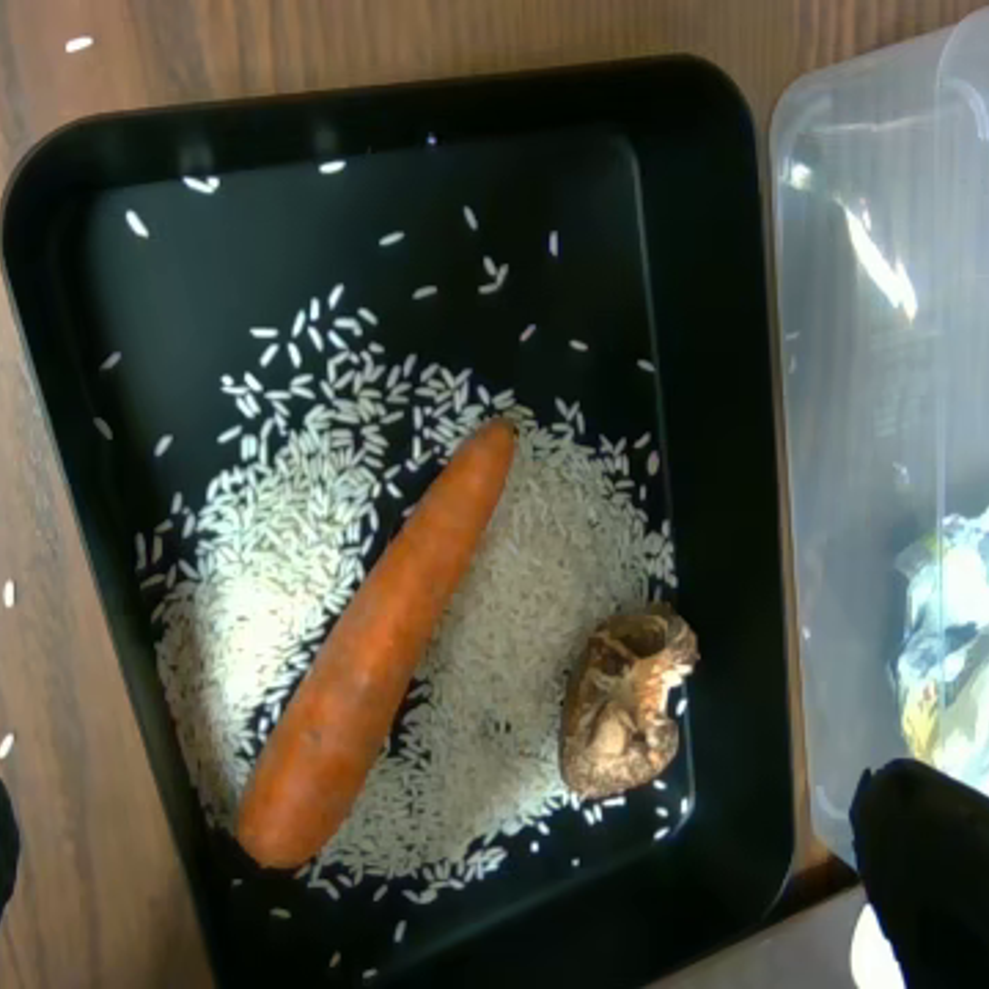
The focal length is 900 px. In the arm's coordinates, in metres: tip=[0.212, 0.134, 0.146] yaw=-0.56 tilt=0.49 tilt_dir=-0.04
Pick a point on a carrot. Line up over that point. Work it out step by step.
Carrot: pixel (325, 745)
Going straight down, the gripper lands at: (183, 509)
Gap right in the picture ≈ 0.029 m
Gap up in the picture ≈ -0.062 m
Picture right, in the arm's axes = (cos(yaw), sin(yaw)) = (cos(-0.56), sin(-0.56)) = (0.847, -0.531)
Picture up, in the arm's axes = (-sin(yaw), cos(yaw)) = (0.531, 0.847)
Move = gap right × picture right + gap up × picture up = 0.029 × (0.847, -0.531) + (-0.062) × (0.531, 0.847) = (-0.008, -0.068) m
Target = tip + move = (0.212, 0.134) + (-0.008, -0.068) = (0.204, 0.066) m
Length of the move = √((-0.008)² + (-0.068)²) = 0.068 m
Already lined up (within 0.02 m)? 0.068 ≥ 0.02, so no
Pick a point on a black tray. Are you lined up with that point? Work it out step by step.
Black tray: pixel (600, 152)
Going straight down, the gripper lands at: (183, 509)
Gap right in the picture ≈ 0.122 m
Gap up in the picture ≈ 0.095 m
Picture right, in the arm's axes = (cos(yaw), sin(yaw)) = (cos(-0.56), sin(-0.56)) = (0.847, -0.531)
Picture up, in the arm's axes = (-sin(yaw), cos(yaw)) = (0.531, 0.847)
Move = gap right × picture right + gap up × picture up = 0.122 × (0.847, -0.531) + 0.095 × (0.531, 0.847) = (0.154, 0.016) m
Target = tip + move = (0.212, 0.134) + (0.154, 0.016) = (0.366, 0.150) m
Length of the move = √(0.154² + 0.016²) = 0.155 m
Lined up (within 0.02 m)? 0.155 ≥ 0.02, so no
